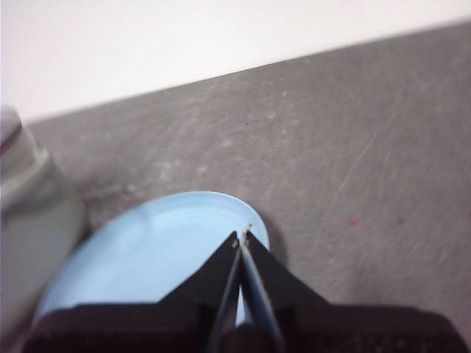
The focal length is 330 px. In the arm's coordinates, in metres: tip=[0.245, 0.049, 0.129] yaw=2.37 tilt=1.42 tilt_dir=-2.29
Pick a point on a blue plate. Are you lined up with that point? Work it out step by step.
Blue plate: pixel (147, 257)
Going straight down, the gripper lands: below the picture
Offset right in the picture ≈ -0.129 m
Offset up in the picture ≈ 0.138 m
Picture right, in the arm's axes = (cos(yaw), sin(yaw)) = (cos(2.37), sin(2.37)) = (-0.717, 0.697)
Picture up, in the arm's axes = (-sin(yaw), cos(yaw)) = (-0.697, -0.717)
Move = offset right × picture right + offset up × picture up = -0.129 × (-0.717, 0.697) + 0.138 × (-0.697, -0.717) = (-0.004, -0.189) m
New position = tip + move = (0.245, 0.049) + (-0.004, -0.189) = (0.241, -0.140) m
Distance to move = √((-0.004)² + (-0.189)²) = 0.189 m
Lined up (within 0.02 m)? 0.189 ≥ 0.02, so no
